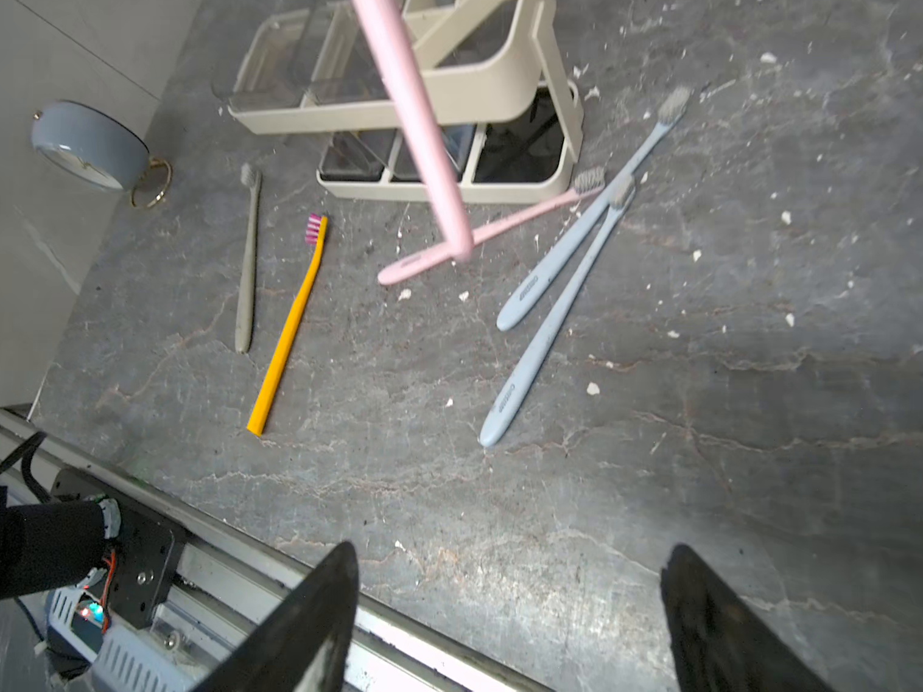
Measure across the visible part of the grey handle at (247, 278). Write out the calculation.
Physical size ≈ 16.0 cm
Endpoints: (242, 353), (254, 187)
Size in pixels = √((254 - 242)² + (353 - 187)²) = 166 px
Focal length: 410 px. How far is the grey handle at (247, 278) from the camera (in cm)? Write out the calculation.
Depth = focal length × physical size / size in pixels = 410 × 16.0 / 166 = 39.5 cm
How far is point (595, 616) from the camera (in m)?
0.217
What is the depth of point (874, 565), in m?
0.184
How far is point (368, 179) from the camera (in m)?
0.341
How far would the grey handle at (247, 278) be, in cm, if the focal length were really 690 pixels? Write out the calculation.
Depth = focal length × physical size / size in pixels = 690 × 16.0 / 166 = 66.5 cm
